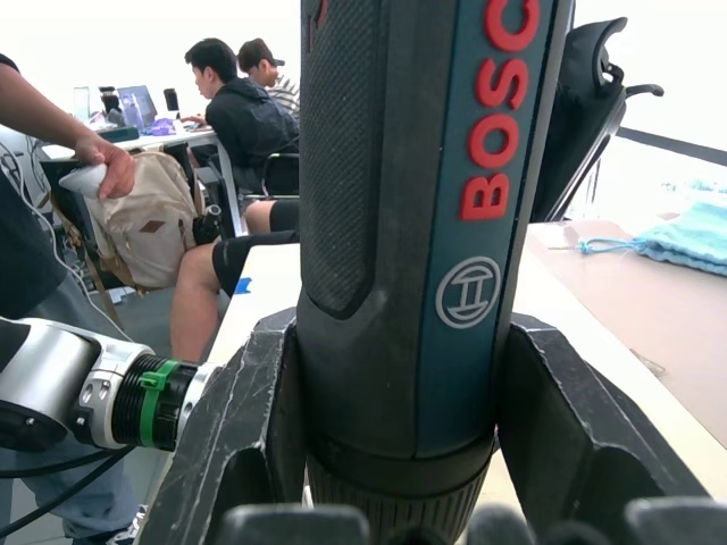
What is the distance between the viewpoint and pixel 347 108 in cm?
5.7

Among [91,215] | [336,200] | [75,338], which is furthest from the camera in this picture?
[91,215]

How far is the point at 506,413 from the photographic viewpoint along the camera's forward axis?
79 mm

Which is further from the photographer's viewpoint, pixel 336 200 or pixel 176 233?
pixel 176 233

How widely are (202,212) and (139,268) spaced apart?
0.245 m

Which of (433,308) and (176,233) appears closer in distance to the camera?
(433,308)

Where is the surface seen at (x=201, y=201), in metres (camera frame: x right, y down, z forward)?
(-0.496, -0.208, 1.377)

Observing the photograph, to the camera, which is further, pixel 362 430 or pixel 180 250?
pixel 180 250

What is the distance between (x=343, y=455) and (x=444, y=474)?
1.7 centimetres

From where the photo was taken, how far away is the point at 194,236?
1.325 m

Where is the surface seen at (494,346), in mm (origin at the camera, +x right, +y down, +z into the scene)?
(21, 12, 71)

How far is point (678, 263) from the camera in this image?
574 mm

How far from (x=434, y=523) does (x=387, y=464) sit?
0.017m

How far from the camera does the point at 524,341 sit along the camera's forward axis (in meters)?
0.072

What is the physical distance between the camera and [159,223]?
1238 millimetres

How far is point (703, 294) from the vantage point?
1.652 ft

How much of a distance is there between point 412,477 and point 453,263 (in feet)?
0.124

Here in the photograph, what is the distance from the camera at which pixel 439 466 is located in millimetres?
74

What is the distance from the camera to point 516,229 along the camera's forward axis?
6.3 centimetres

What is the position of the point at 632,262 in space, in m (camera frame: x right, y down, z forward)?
(0.353, -0.008, 0.581)

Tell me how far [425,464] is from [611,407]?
30mm

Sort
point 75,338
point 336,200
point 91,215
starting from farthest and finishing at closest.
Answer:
point 91,215 → point 75,338 → point 336,200

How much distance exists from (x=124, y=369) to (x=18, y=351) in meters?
0.062
